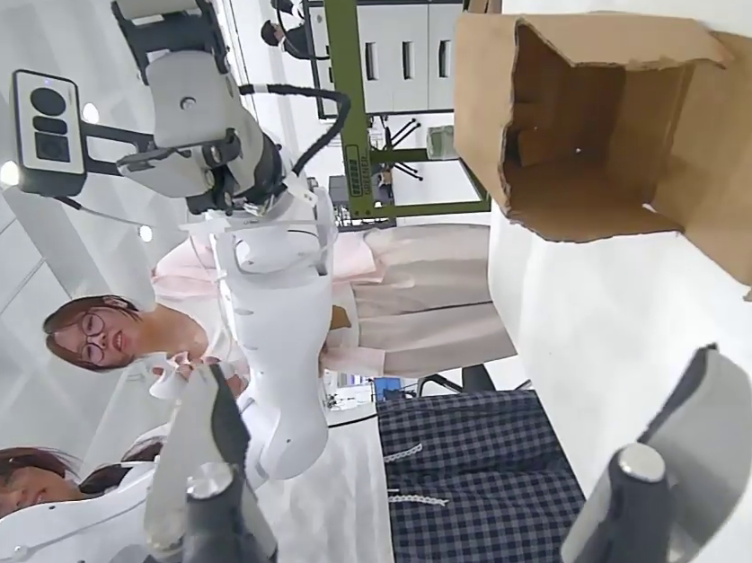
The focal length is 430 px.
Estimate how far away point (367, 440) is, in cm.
75.6
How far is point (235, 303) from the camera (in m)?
0.409
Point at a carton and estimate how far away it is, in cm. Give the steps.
Position in the image: (688, 148)
Opposite edges: (606, 239), (670, 17)
Apparent size = sqrt((670 - 606)^2 + (239 - 17)^2) = 231 px
Real size: about 9.0 cm
Distance from the camera = focal length * real size / apparent size = 430 * 9.0 / 231 = 16.8 cm
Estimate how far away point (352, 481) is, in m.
0.722
